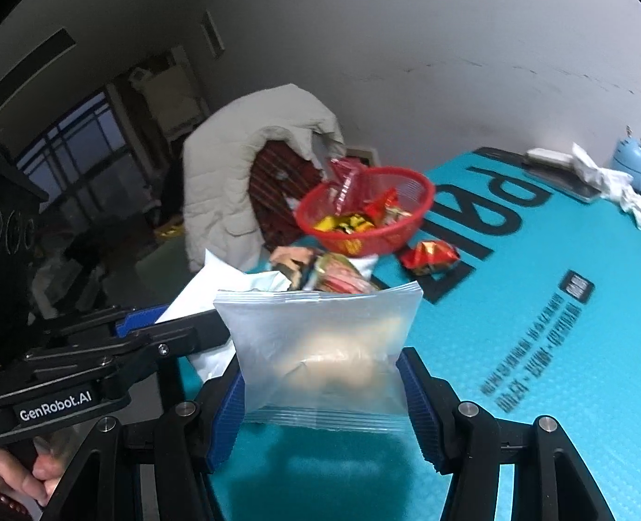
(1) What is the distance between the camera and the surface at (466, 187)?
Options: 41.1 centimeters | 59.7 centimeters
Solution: 41.1 centimeters
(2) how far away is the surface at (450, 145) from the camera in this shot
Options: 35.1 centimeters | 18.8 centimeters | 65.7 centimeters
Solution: 65.7 centimeters
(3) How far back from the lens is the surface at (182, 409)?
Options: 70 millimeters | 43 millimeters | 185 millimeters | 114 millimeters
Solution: 70 millimeters
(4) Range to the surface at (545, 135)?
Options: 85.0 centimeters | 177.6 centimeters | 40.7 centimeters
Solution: 40.7 centimeters
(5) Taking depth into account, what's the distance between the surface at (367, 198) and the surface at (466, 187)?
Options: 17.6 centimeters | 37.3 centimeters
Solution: 17.6 centimeters
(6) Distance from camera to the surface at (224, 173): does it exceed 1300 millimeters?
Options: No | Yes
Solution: No
